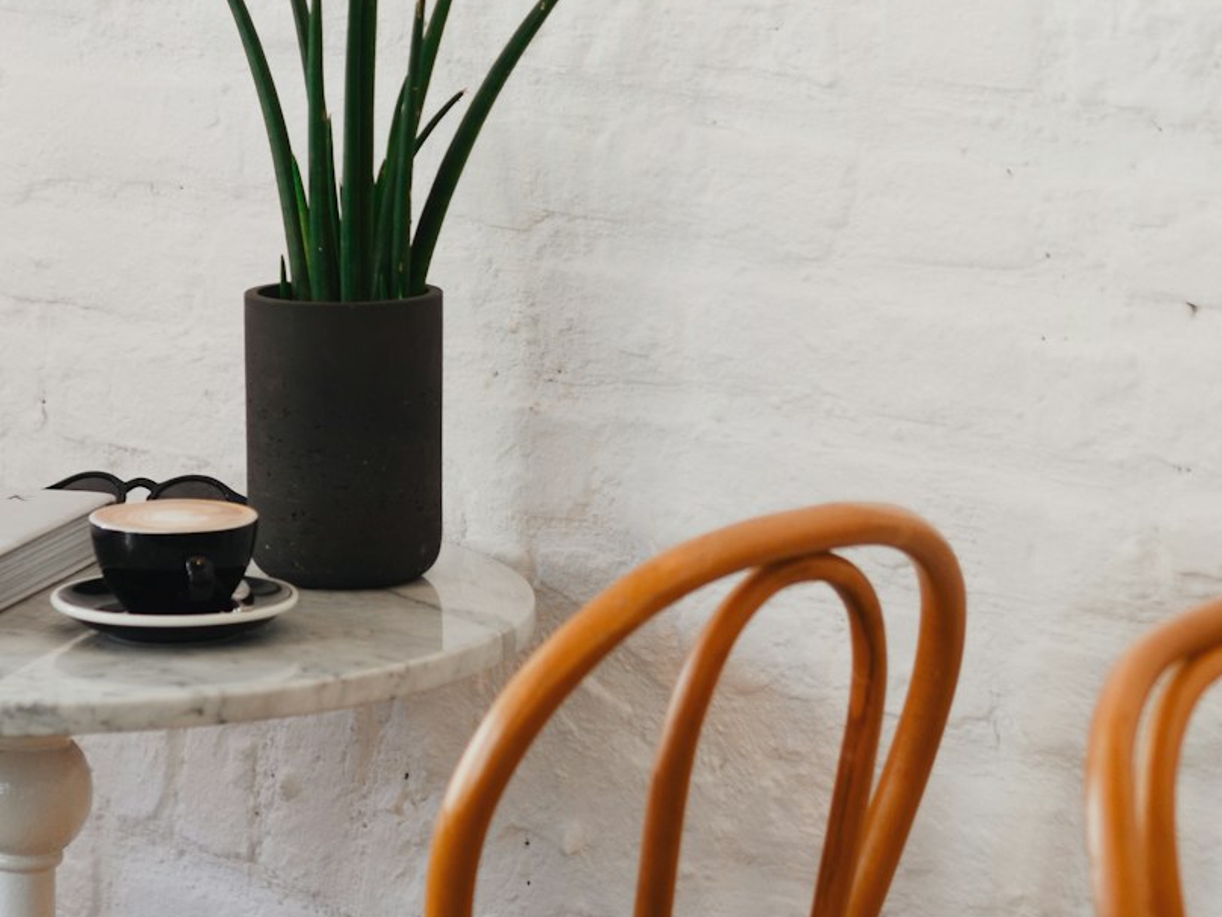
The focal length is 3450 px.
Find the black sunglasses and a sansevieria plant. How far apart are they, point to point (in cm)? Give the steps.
Black sunglasses: pixel (153, 488), depth ≈ 219.1 cm
Sansevieria plant: pixel (363, 189), depth ≈ 214.7 cm
Gap across the image ≈ 23.4 cm
Depth gap = 219.1 − 214.7 = 4.4 cm
Total distance = √(gap across the image² + depth gap²) = √(23.4² + 4.4²) = 23.8 cm
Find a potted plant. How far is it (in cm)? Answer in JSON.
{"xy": [359, 277], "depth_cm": 215.2}
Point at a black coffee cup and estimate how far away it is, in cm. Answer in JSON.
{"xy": [174, 554], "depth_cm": 202.7}
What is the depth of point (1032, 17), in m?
2.131
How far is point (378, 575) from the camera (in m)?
2.133
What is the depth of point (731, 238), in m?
2.220
